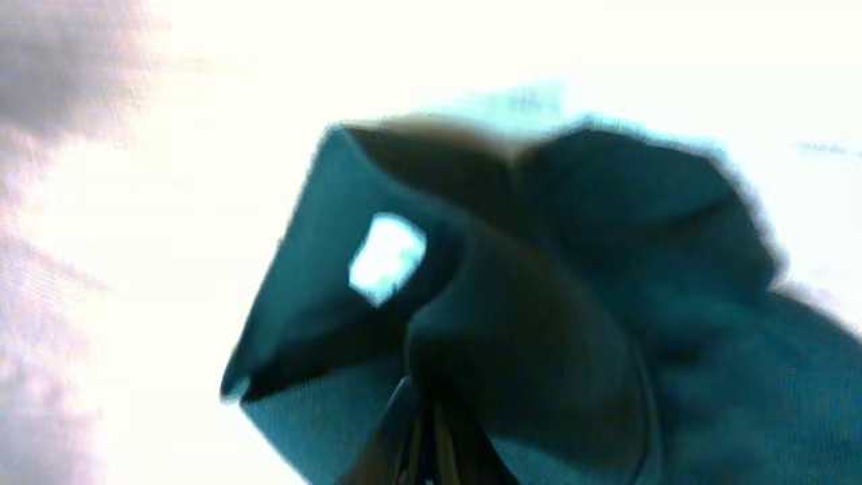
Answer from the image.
- Compared with the small white logo, which side is the fabric at (690, 344) on in the image, left or right?
A: left B: right
- B
- To get the fabric at (690, 344) to the small white logo, which way does it have to go in the frame: down or up?
A: down B: up
- B
- Is the small white logo more than 50 mm wide?
A: Yes B: No
- B
